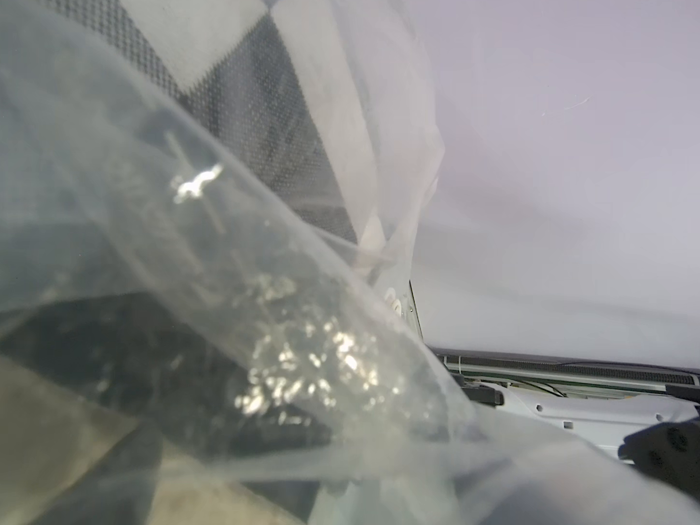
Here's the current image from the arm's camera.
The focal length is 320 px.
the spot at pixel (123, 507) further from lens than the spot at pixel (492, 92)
Nope.
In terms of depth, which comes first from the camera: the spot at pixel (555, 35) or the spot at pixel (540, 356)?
The spot at pixel (555, 35).
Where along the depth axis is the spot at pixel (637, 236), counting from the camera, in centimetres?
49.5 centimeters.
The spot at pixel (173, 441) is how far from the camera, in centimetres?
8.6 centimeters.
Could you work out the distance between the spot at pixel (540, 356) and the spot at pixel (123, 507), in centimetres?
73.0 centimeters.
